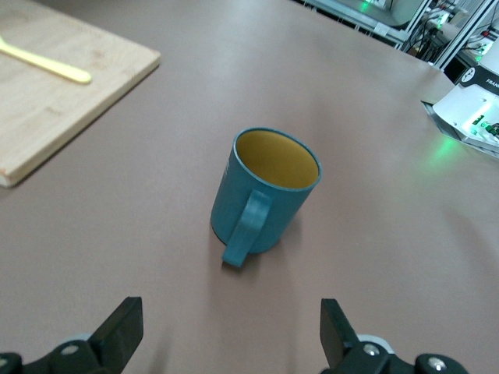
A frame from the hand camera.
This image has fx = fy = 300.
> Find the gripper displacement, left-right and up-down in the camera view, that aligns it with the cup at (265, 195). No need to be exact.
right 21 millimeters, up 52 millimeters
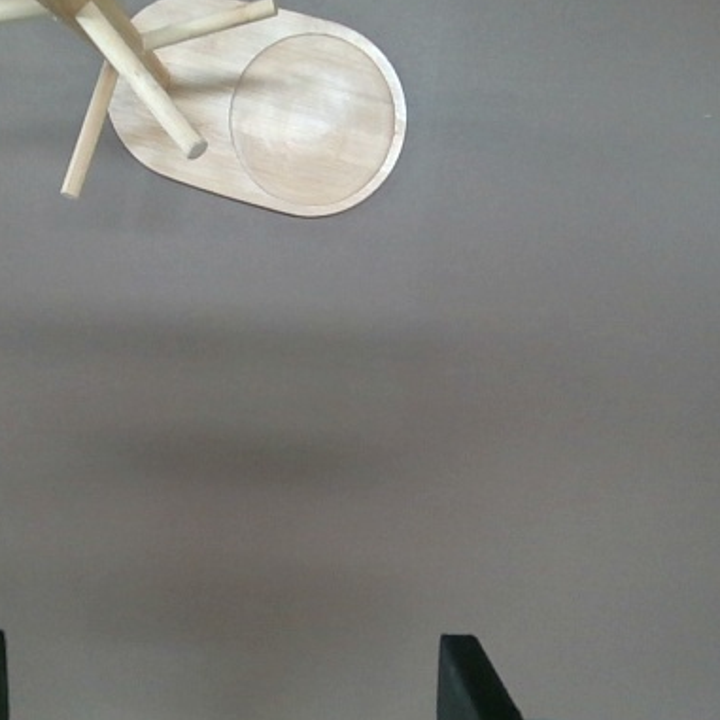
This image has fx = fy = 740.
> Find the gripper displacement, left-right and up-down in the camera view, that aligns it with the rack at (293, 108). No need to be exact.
right 25 millimeters, up 218 millimeters
